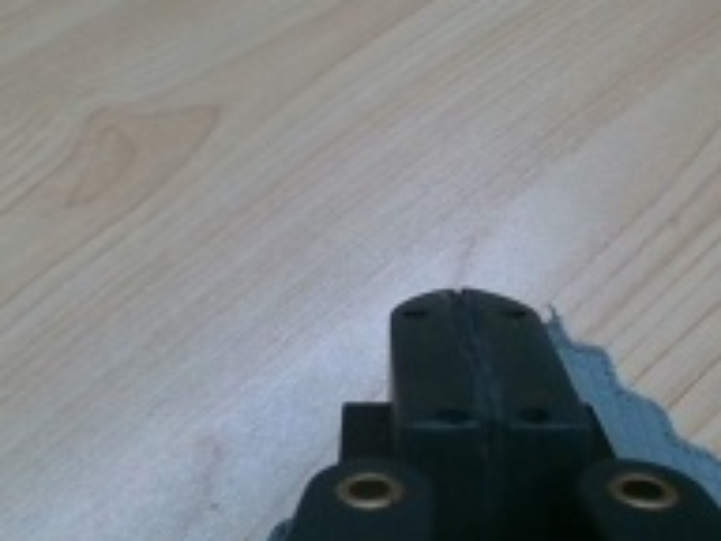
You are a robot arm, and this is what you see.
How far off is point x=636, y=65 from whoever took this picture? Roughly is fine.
Point x=636, y=65 appears at a camera distance of 19 cm.

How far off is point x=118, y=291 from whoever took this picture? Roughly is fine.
Point x=118, y=291 appears at a camera distance of 16 cm.

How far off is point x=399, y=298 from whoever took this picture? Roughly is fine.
Point x=399, y=298 appears at a camera distance of 16 cm.

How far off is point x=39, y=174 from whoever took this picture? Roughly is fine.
Point x=39, y=174 appears at a camera distance of 17 cm.

